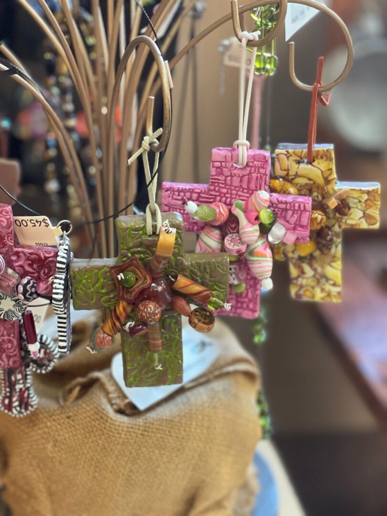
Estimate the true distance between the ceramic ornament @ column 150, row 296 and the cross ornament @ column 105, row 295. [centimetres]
3.0
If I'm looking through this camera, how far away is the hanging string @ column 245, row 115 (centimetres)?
49.2
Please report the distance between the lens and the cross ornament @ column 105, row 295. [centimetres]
48.2
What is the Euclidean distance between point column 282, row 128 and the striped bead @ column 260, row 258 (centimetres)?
16.3
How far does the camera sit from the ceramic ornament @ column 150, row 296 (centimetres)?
47.4
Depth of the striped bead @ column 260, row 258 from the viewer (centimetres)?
49.9
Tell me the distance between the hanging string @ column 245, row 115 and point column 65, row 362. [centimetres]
26.3
